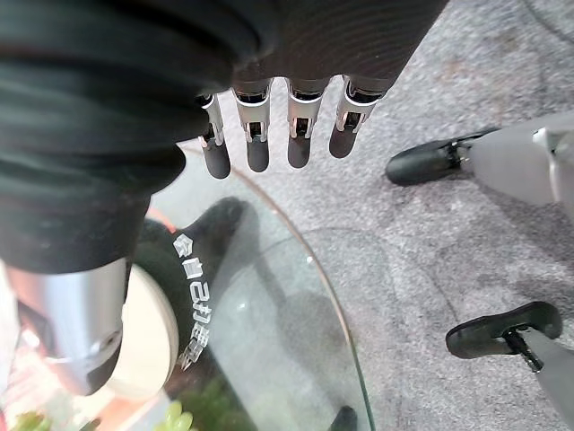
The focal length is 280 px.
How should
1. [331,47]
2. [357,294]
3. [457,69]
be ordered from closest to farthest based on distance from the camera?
[331,47] < [457,69] < [357,294]

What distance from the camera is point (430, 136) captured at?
55.8cm

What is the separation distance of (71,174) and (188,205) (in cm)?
28.7

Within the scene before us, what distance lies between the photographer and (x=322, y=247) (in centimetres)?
68.7

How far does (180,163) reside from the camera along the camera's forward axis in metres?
0.065

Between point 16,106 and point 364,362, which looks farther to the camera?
point 364,362

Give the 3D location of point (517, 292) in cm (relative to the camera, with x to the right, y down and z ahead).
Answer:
(46.9, 11.7, 55.2)

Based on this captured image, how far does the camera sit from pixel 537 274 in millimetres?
534

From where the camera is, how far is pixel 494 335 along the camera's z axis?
0.537 metres

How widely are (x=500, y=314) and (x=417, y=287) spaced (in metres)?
0.148

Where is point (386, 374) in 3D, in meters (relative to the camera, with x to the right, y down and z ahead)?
(0.270, 0.347, 0.693)

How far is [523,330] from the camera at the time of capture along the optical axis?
1.642ft

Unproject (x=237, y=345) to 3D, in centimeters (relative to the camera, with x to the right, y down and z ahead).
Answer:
(-4.4, 13.4, 33.3)

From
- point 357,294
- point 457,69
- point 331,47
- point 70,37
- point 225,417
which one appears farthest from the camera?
point 357,294

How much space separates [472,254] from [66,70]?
2.235 ft

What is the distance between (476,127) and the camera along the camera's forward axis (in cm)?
52.6

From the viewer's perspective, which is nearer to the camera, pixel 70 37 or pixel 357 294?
pixel 70 37

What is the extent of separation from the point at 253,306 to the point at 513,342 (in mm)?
492

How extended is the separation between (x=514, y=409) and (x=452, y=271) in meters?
0.322

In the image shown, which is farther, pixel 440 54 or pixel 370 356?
pixel 370 356

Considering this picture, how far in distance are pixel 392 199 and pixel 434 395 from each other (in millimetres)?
461

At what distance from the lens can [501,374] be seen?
0.592m

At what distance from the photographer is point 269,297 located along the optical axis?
0.998 feet
